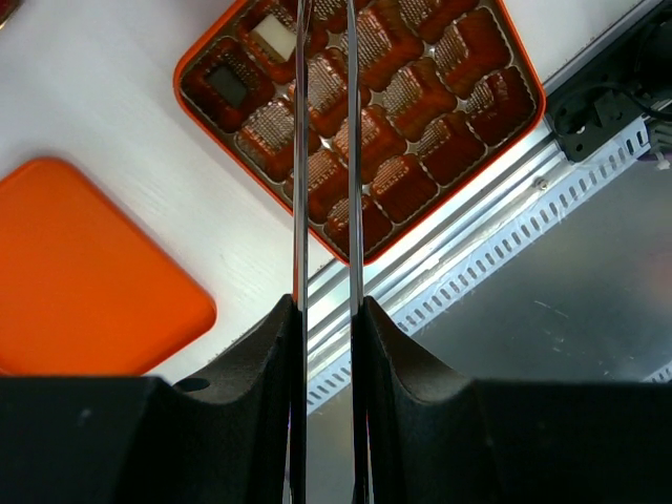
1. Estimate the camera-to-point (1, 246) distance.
11.8 inches
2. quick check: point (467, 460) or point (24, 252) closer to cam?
Point (467, 460)
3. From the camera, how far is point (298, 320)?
4.7 inches
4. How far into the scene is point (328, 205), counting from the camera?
12.2 inches
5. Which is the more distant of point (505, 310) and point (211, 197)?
Point (505, 310)
